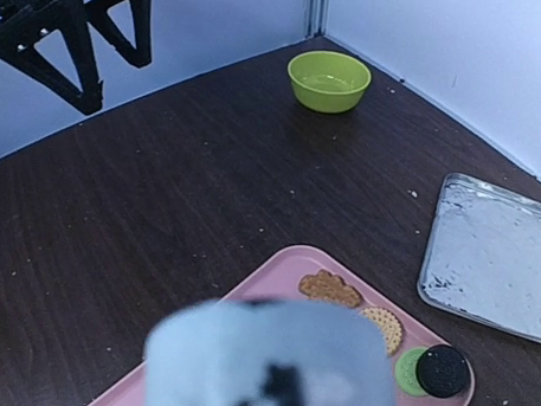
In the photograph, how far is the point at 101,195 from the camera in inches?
17.03

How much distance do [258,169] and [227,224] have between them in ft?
0.28

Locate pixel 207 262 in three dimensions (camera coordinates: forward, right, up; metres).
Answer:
(0.382, -0.060, -0.057)

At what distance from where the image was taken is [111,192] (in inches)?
17.23

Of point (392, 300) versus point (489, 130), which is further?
point (489, 130)

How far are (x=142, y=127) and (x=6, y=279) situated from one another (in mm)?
265

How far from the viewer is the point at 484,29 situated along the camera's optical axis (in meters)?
0.47

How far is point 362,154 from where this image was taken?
0.49 meters

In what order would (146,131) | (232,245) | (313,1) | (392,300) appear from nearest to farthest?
(392,300)
(232,245)
(146,131)
(313,1)

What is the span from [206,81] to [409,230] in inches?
14.61

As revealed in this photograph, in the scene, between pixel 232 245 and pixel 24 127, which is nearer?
pixel 232 245

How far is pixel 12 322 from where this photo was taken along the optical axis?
0.32 m

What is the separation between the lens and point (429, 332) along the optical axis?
0.32m

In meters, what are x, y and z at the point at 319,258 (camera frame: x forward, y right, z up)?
(0.379, 0.046, -0.053)

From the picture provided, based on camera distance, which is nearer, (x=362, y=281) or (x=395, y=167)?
(x=362, y=281)

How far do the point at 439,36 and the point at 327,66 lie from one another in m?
0.18

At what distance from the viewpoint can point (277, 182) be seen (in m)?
0.45

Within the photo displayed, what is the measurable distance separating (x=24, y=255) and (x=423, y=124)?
534 millimetres

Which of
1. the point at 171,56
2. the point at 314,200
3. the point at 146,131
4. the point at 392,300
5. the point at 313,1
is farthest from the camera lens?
the point at 313,1

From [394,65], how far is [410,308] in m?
0.44

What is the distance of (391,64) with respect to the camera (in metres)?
0.64

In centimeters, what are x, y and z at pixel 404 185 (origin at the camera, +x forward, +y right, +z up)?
(45.6, 15.8, 2.0)

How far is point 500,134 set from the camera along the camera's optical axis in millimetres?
520
